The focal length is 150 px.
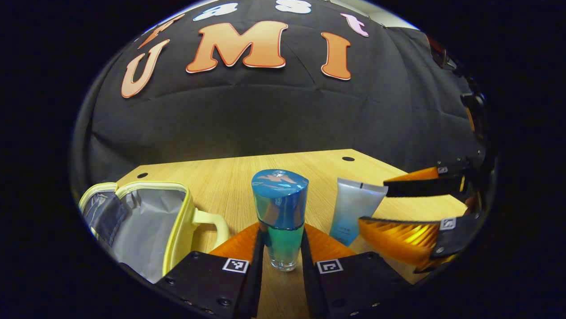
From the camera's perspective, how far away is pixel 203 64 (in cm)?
36.5

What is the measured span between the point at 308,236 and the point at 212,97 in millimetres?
565

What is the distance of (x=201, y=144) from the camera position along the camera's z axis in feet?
1.74

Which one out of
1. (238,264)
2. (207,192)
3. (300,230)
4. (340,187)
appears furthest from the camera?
(207,192)

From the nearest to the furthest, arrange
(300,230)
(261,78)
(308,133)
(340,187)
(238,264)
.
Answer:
(238,264) < (300,230) < (340,187) < (261,78) < (308,133)

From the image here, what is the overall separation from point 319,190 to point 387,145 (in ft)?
2.66

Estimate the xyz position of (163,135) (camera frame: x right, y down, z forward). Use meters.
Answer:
(-0.516, -0.120, 0.452)

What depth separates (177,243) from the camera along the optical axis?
0.11 meters

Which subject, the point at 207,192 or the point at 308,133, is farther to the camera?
the point at 308,133

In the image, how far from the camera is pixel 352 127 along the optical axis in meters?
0.67

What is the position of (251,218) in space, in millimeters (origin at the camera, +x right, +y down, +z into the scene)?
(-63, 134, 260)

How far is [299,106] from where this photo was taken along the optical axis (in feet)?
1.85

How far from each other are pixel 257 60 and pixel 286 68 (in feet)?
0.41

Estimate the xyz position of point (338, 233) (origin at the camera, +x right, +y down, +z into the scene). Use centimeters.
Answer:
(7.0, 10.5, 14.8)

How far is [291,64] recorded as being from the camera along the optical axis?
1.512 ft

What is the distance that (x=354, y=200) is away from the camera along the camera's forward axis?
125 millimetres

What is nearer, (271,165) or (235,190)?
(235,190)

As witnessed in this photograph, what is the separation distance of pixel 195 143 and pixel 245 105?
0.28 meters

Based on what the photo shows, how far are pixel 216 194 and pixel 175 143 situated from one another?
1.242ft

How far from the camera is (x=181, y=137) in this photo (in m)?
0.49

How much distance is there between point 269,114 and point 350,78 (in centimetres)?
45.2

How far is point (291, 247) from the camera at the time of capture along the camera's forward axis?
10.5cm

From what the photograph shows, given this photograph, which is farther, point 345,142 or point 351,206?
point 345,142
